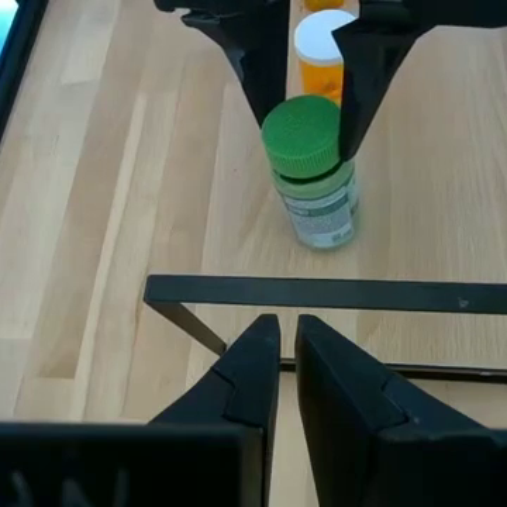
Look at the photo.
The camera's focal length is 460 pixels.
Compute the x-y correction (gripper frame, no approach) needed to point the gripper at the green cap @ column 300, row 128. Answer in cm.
right 1.7 / up 3.8
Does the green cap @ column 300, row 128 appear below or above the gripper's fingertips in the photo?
above
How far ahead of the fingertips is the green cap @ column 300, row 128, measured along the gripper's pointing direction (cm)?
14.7
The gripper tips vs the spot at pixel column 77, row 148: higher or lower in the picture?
lower
